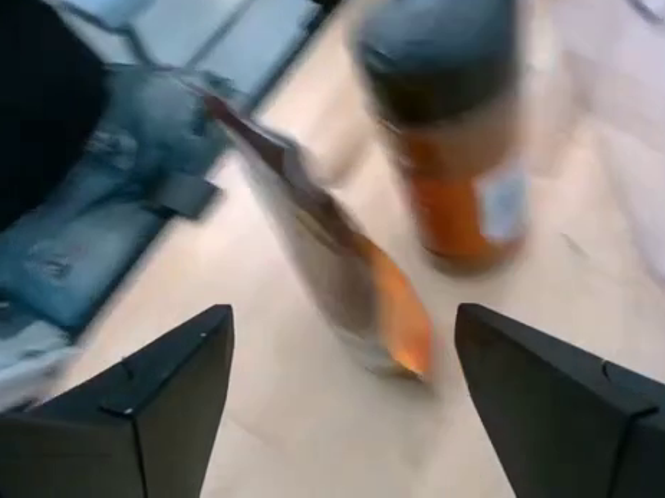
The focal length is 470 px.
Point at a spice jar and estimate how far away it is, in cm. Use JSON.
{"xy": [434, 52], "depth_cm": 11.7}
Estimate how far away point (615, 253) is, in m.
0.173
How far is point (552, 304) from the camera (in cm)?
17.2
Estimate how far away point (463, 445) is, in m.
0.157
